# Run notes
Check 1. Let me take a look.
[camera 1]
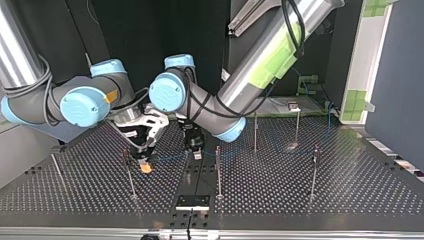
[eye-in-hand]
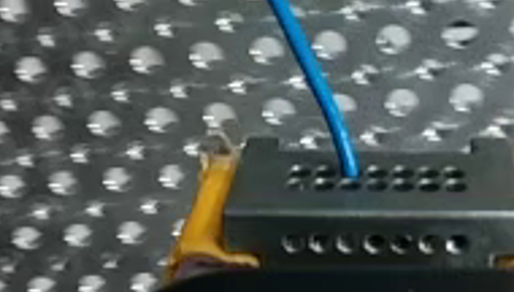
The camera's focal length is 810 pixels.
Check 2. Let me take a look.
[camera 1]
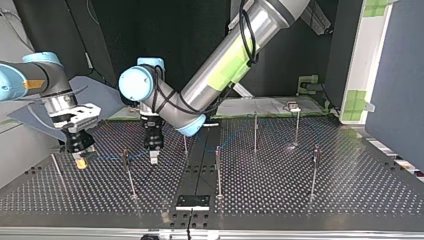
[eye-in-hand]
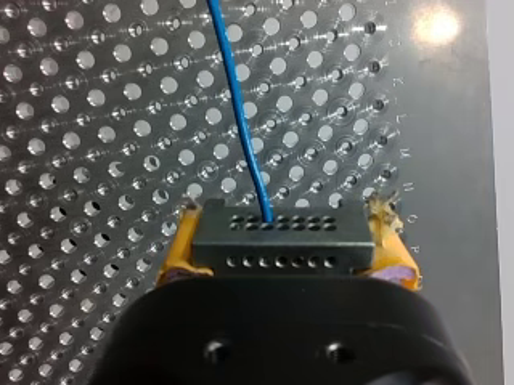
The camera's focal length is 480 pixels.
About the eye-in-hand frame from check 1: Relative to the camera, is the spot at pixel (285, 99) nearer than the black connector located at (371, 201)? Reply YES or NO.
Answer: NO
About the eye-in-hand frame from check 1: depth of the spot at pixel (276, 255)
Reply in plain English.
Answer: Maybe 113 millimetres.
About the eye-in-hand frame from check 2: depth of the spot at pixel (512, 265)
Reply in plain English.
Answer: The depth is 330 millimetres.
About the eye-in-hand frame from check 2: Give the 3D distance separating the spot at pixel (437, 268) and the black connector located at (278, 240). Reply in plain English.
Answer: Roughly 242 millimetres.
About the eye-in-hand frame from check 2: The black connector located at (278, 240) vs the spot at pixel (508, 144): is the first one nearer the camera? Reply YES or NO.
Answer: YES
